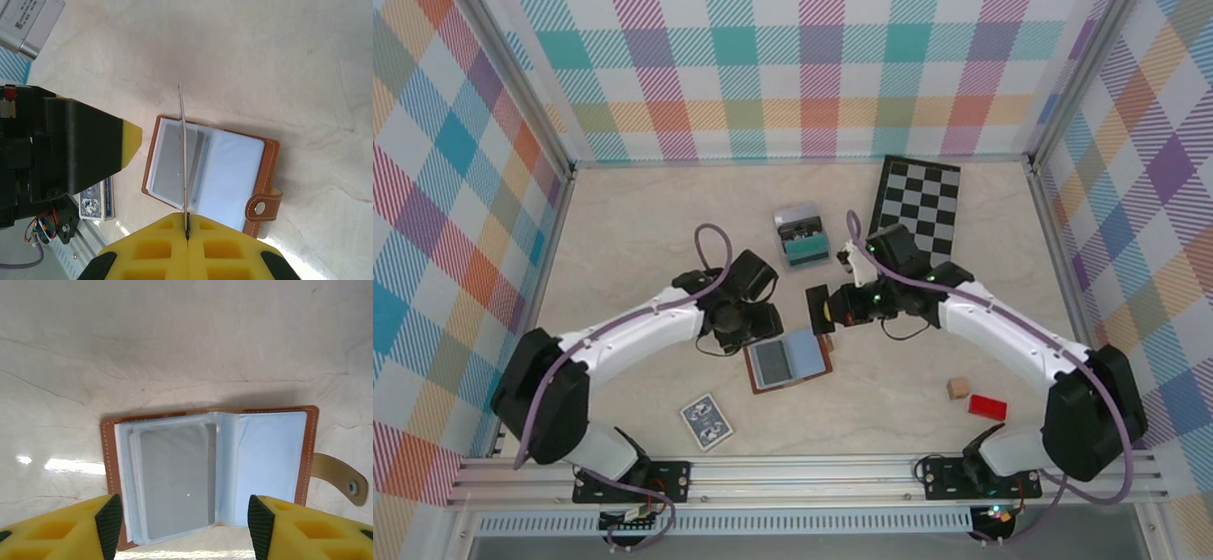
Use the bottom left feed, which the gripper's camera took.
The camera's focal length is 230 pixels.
To be in line with the grey credit card seen at <175, 481>, the fingertips should slide 0.2 inches left.
Along the tool axis, the grey credit card seen at <175, 481> sits beyond the tool tip by 2.3 inches.
